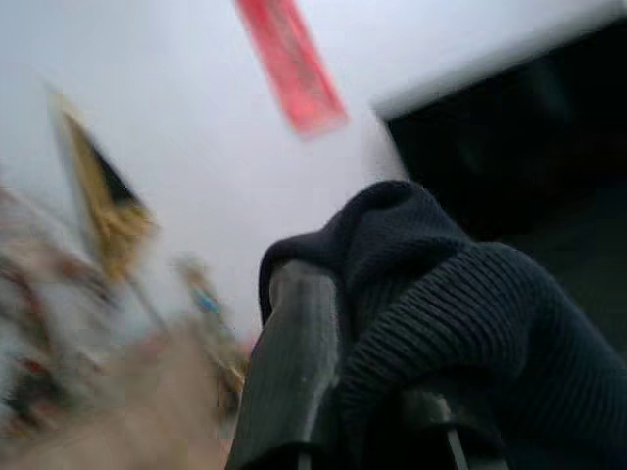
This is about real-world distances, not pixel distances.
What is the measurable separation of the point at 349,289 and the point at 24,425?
1026mm

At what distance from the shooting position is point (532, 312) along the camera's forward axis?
6.2 centimetres

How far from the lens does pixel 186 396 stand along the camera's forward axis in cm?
80.6

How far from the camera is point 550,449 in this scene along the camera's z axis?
0.227 ft

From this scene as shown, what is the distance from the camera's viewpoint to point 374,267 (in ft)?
0.233

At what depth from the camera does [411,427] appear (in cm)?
6.8

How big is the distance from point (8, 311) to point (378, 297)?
1.142 metres

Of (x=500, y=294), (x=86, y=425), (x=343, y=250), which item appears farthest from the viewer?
(x=86, y=425)

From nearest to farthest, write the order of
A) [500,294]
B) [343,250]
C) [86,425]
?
[500,294] → [343,250] → [86,425]

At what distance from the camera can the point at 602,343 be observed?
0.069m

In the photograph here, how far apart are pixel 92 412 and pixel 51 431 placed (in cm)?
8.9

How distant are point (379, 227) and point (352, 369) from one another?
27mm

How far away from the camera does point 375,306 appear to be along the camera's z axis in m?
0.069

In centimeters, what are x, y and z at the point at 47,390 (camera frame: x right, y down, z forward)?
(-57.1, 32.5, 83.9)

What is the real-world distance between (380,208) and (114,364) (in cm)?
95.3

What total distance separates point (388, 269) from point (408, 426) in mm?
27

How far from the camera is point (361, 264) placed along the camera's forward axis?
7.4cm

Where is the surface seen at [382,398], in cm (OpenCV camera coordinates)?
(1.2, 2.9, 7.1)

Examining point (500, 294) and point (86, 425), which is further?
point (86, 425)

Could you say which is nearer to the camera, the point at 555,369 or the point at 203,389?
the point at 555,369

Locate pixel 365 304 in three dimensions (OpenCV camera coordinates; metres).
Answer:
(0.009, 0.012, 0.070)

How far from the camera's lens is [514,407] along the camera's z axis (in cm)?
6.9

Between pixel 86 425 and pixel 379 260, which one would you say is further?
pixel 86 425
